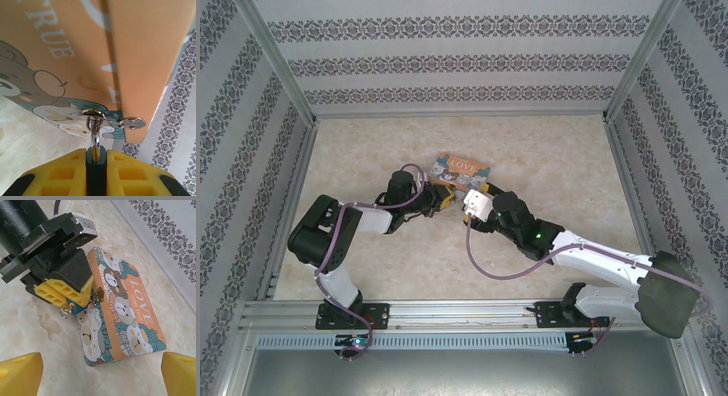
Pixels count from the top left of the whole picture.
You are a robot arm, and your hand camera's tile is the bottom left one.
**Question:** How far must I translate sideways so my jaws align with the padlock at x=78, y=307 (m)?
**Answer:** 0.029 m to the left

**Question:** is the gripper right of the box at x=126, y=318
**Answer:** no

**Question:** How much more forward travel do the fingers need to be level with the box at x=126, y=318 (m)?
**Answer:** approx. 0.123 m

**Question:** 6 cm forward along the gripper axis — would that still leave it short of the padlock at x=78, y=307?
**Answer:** yes

